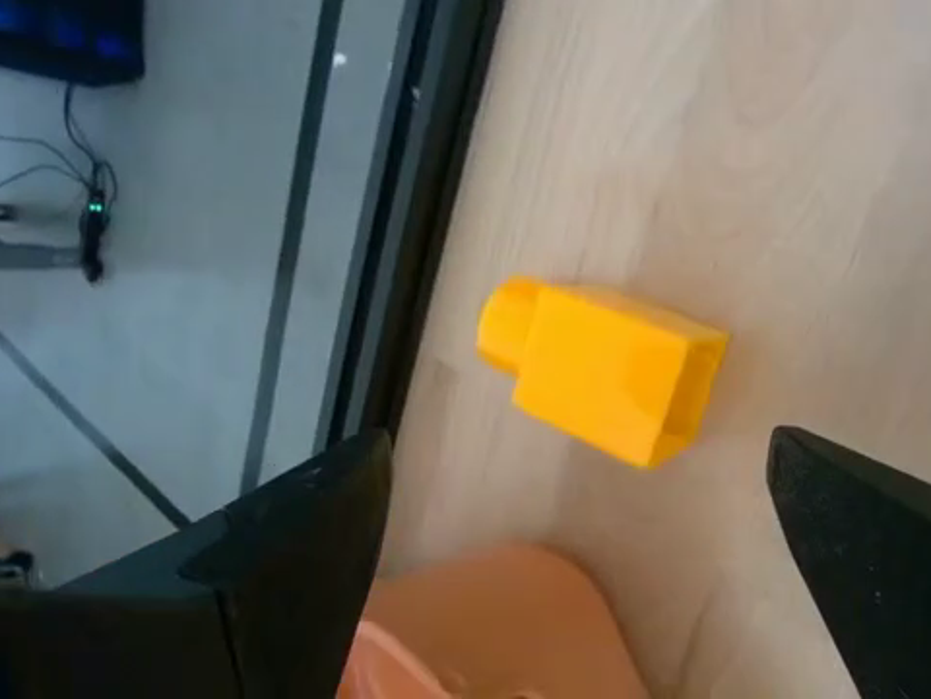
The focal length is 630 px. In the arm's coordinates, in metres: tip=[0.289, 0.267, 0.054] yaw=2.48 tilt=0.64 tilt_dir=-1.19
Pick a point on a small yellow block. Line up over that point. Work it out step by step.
Small yellow block: pixel (604, 369)
Going straight down, the gripper lands at: (654, 438)
Offset right in the picture ≈ -0.011 m
Offset up in the picture ≈ 0.014 m
Picture right, in the arm's axes = (cos(yaw), sin(yaw)) = (cos(2.48), sin(2.48)) = (-0.789, 0.614)
Picture up, in the arm's axes = (-sin(yaw), cos(yaw)) = (-0.614, -0.789)
Move = offset right × picture right + offset up × picture up = -0.011 × (-0.789, 0.614) + 0.014 × (-0.614, -0.789) = (0.000, -0.018) m
Goal = tip + move = (0.289, 0.267) + (0.000, -0.018) = (0.289, 0.249) m
Length of the move = √(0.000² + (-0.018)²) = 0.018 m
Already lined up (within 0.02 m)? 0.018 < 0.02, so yes
